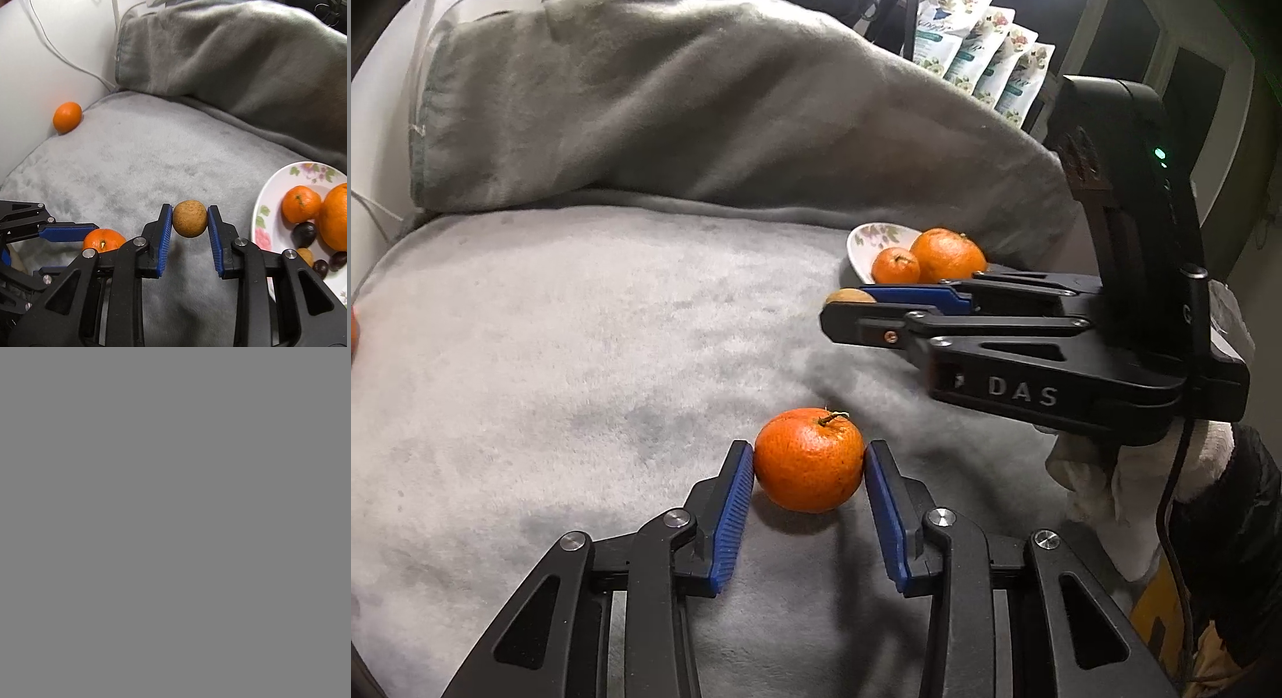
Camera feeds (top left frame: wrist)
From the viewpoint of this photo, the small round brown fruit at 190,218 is 11.0 centimeters away.
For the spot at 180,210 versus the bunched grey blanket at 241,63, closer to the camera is the spot at 180,210.
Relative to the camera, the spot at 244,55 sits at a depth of 17.2 centimeters.
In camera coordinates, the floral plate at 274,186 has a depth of 14.6 centimeters.
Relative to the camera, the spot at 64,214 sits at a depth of 18.3 centimeters.
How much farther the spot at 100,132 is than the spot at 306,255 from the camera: 19.1 centimeters.
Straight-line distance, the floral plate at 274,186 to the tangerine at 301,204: 3.7 centimeters.
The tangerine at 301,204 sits 11.5 centimeters from the camera.
